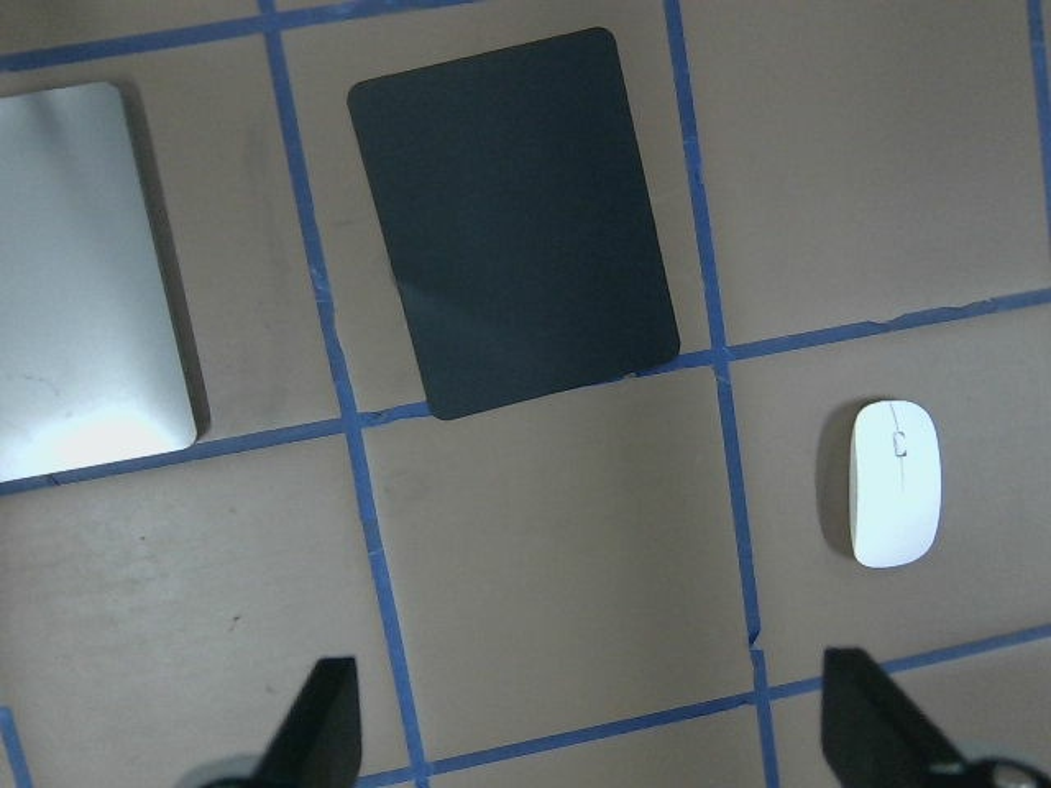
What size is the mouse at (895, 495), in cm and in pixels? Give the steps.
Physical span ≈ 11.1 cm
Edges: (895, 401), (895, 565)
Apparent span = 565 - 401 = 164 px
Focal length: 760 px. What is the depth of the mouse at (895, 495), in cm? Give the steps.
Distance = focal length * physical span / apparent span = 760 * 11.1 / 164 = 51.4 cm
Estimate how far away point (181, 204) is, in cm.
44.8
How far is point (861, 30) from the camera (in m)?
0.48
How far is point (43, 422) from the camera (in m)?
0.45
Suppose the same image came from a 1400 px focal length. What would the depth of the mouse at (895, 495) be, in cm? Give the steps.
Distance = focal length * physical span / apparent span = 1400 * 11.1 / 164 = 94.8 cm
